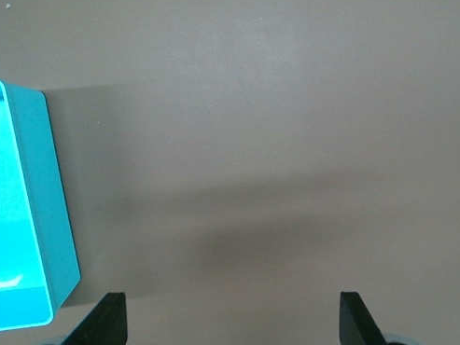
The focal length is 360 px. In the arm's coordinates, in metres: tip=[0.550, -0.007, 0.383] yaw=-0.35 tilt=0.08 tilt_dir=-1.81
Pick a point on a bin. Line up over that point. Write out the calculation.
Bin: pixel (45, 205)
Spot straight below the gripper: (248, 160)
Error right in the image ≈ -0.275 m
Error up in the image ≈ -0.045 m
Image right, in the arm's axes = (cos(yaw), sin(yaw)) = (cos(-0.35), sin(-0.35)) = (0.939, -0.343)
Image up, in the arm's axes = (-sin(yaw), cos(yaw)) = (0.343, 0.939)
Move = error right × image right + error up × image up = -0.275 × (0.939, -0.343) + (-0.045) × (0.343, 0.939) = (-0.274, 0.052) m
Target = tip + move = (0.550, -0.007) + (-0.274, 0.052) = (0.276, 0.045) m
Distance to move = √((-0.274)² + 0.052²) = 0.279 m
Lined up before the move (within 0.02 m)? 0.279 ≥ 0.02, so no
